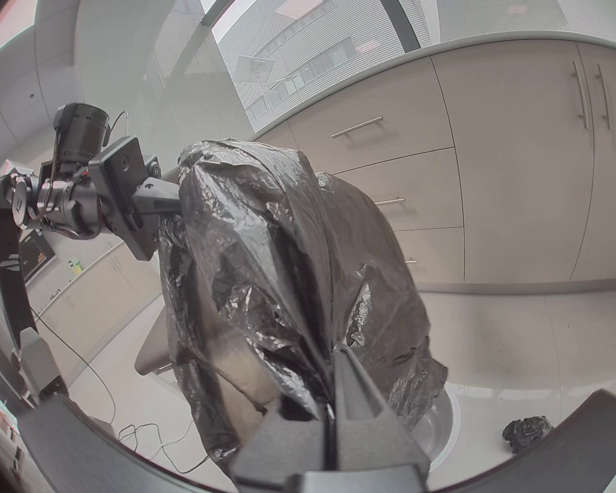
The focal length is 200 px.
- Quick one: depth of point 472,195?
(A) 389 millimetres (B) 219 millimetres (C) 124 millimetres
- A
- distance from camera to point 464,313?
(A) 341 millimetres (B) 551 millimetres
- B
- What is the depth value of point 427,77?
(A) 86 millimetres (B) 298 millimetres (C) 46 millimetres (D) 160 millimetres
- B
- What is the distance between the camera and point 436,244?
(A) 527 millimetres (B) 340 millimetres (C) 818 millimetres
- A
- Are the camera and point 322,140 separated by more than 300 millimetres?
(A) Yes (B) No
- A
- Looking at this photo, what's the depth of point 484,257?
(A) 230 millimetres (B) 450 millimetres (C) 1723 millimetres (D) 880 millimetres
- B
